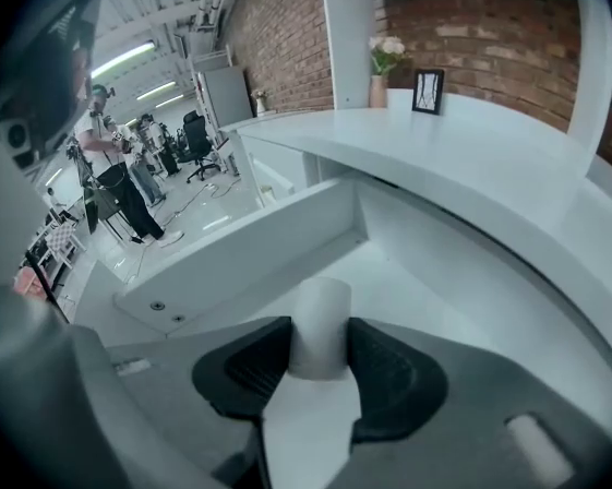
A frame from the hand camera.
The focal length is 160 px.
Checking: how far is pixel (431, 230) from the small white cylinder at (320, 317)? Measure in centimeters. 12 cm.
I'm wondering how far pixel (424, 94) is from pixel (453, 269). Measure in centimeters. 63 cm.
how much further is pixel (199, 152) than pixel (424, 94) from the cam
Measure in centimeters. 179 cm.
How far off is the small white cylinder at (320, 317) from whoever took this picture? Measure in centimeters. 10 cm.
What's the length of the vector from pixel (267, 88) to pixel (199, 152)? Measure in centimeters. 146 cm.
